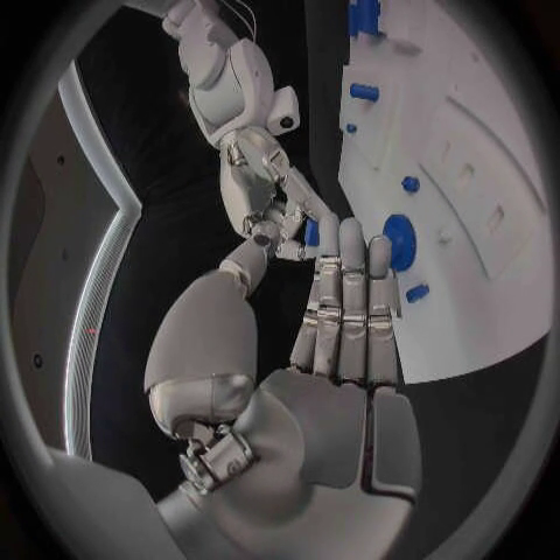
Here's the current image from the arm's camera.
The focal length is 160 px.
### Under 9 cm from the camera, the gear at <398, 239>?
No

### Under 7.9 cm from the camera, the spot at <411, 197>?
No

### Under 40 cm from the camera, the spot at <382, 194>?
Yes

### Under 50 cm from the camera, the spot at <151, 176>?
No

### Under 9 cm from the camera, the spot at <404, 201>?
No

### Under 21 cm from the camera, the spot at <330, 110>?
No

